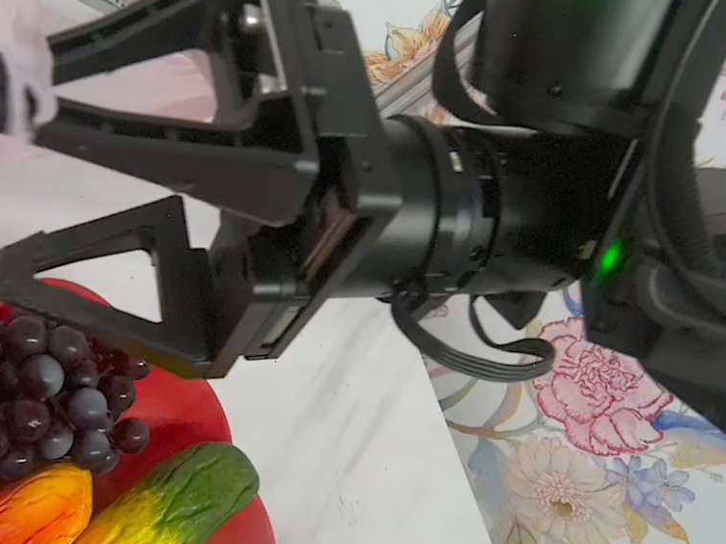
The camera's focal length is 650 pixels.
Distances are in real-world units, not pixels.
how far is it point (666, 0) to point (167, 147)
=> 143mm.
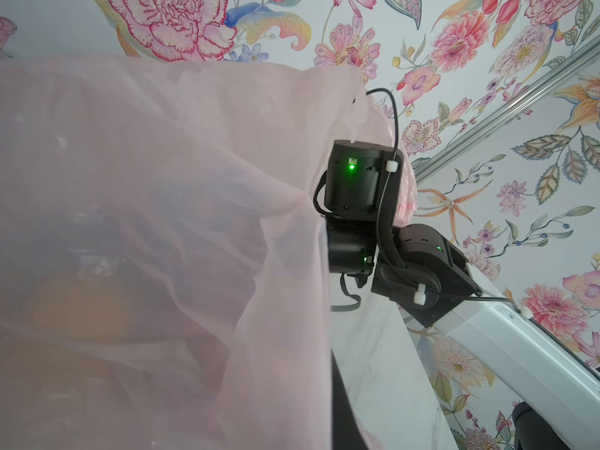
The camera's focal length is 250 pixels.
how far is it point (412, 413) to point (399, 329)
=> 189mm.
